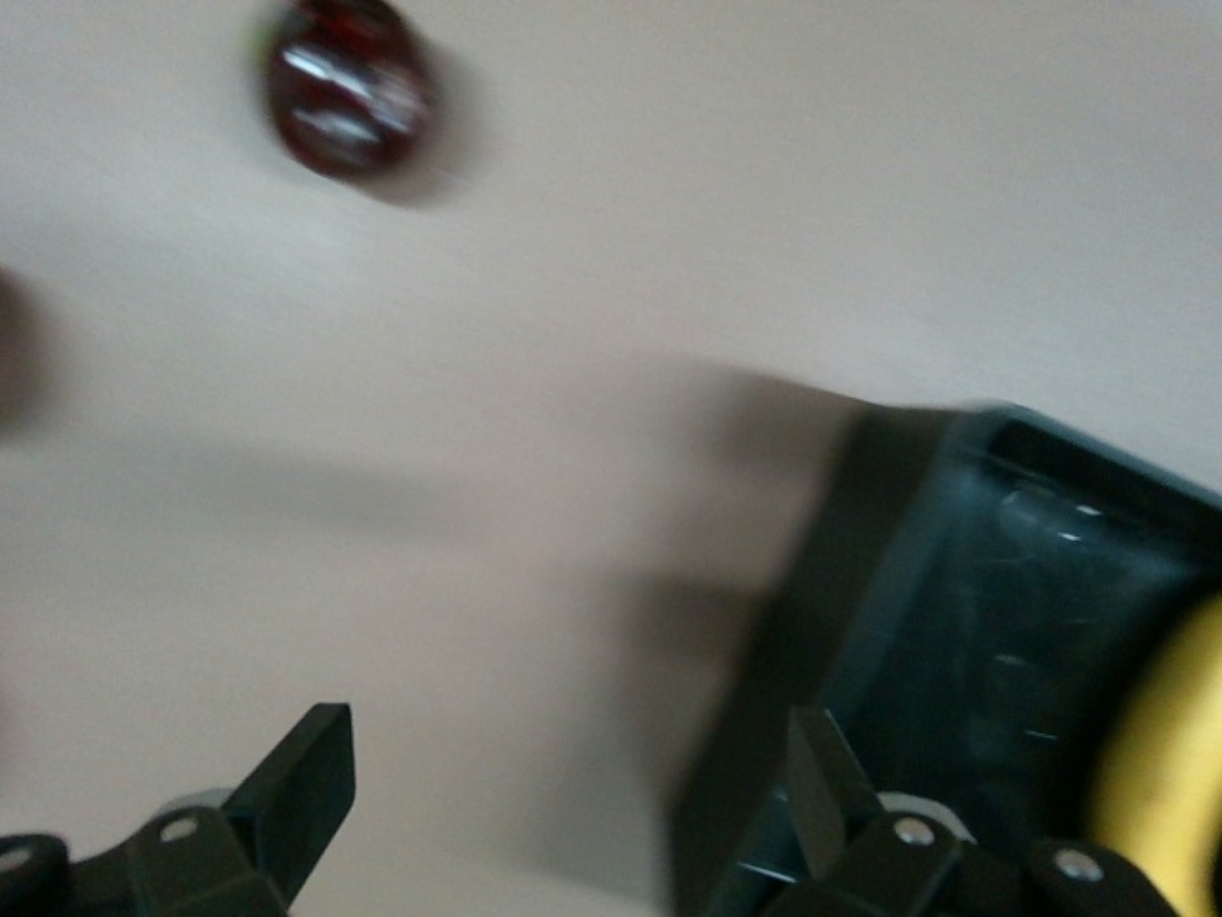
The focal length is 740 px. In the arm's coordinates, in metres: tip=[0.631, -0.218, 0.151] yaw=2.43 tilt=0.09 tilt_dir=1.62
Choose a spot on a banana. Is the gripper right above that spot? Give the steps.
Banana: pixel (1156, 793)
Where the gripper would land: (571, 557)
Error right in the picture ~ 0.248 m
Error up in the picture ~ -0.103 m
Picture right, in the arm's axes = (cos(yaw), sin(yaw)) = (cos(2.43), sin(2.43)) = (-0.757, 0.653)
Picture up, in the arm's axes = (-sin(yaw), cos(yaw)) = (-0.653, -0.757)
Move = error right * picture right + error up * picture up = 0.248 * (-0.757, 0.653) + (-0.103) * (-0.653, -0.757) = (-0.120, 0.240) m
Goal = tip + move = (0.631, -0.218) + (-0.120, 0.240) = (0.511, 0.022) m
Length of the move = sqrt((-0.120)**2 + 0.240**2) = 0.268 m
Lined up (within 0.02 m)? 0.268 >= 0.02, so no
